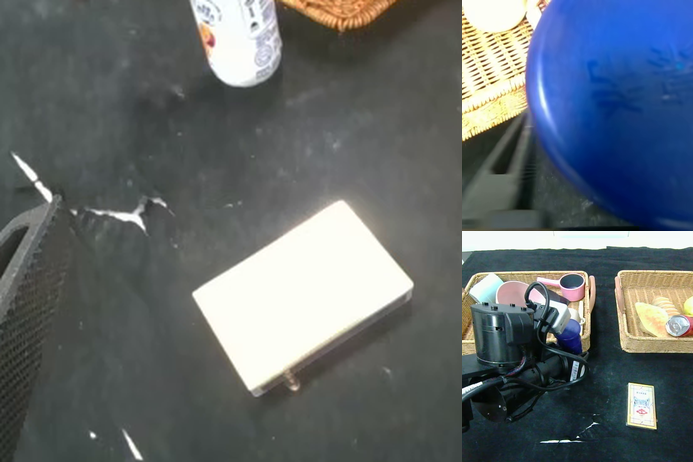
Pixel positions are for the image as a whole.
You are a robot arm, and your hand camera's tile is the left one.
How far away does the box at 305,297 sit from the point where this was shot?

about 27.7cm

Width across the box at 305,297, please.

about 6.4cm

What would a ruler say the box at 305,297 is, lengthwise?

about 9.6cm

